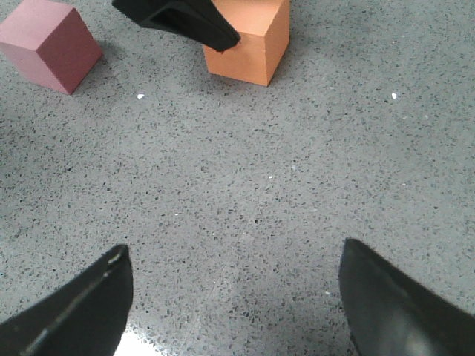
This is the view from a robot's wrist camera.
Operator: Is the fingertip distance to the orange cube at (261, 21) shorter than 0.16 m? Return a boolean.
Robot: False
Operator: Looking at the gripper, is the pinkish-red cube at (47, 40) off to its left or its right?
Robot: To grasp the pinkish-red cube at (47, 40), the jaws have to slide left.
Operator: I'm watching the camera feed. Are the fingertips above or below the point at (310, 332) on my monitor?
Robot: The fingertips appear above the point at (310, 332) in the image.
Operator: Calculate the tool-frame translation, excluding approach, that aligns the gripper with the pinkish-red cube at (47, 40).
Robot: The in-plane displacement from the gripper axis to the pinkish-red cube at (47, 40) amounts to 0.17 m left and 0.06 m up.
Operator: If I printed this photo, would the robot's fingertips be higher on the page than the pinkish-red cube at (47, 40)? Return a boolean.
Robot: False.
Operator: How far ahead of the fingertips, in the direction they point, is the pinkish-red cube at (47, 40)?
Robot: In the gripper's forward direction, the gap from the tips to the pinkish-red cube at (47, 40) measures 0.24 m.
